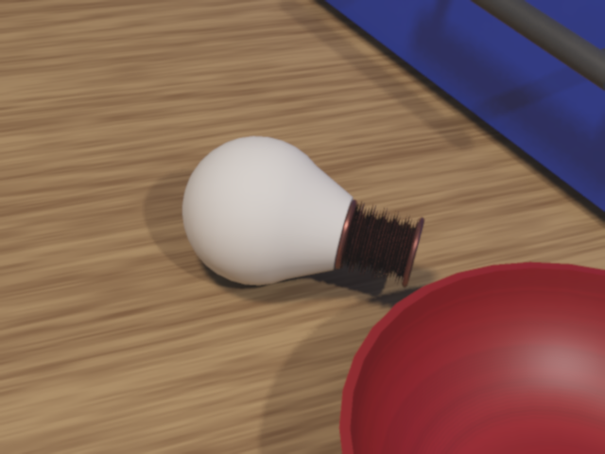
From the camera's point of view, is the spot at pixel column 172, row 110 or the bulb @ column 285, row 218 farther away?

The spot at pixel column 172, row 110 lies farther out.

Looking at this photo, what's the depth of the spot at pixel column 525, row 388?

Maybe 13.7 inches.

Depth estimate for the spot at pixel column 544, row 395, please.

That's 13.8 inches.

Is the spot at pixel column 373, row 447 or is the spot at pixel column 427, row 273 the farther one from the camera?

The spot at pixel column 427, row 273 is further away.

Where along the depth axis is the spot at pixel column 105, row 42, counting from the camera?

About 19.4 inches from the camera.

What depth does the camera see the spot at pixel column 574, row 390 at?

I'd say 13.8 inches.

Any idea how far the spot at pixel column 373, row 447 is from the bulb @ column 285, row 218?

About 3.3 inches, straight-line.

